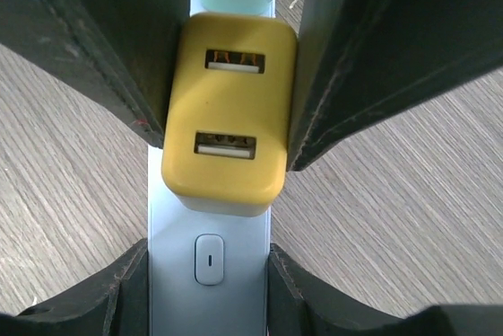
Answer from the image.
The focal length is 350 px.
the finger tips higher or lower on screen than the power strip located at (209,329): higher
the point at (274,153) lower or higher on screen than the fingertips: higher
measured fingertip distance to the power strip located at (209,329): 0.034 meters
